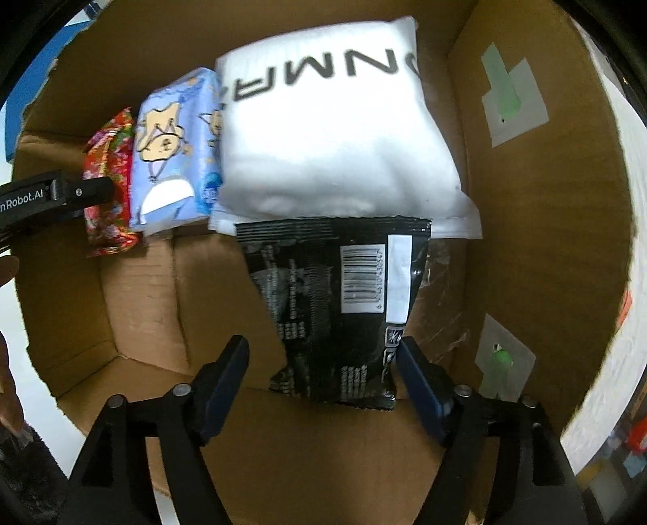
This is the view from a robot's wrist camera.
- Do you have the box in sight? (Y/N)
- Y.
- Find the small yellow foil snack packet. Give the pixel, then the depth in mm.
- I can't answer that: there isn't a small yellow foil snack packet in the photo.
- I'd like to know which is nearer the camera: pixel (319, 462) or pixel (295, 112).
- Pixel (295, 112).
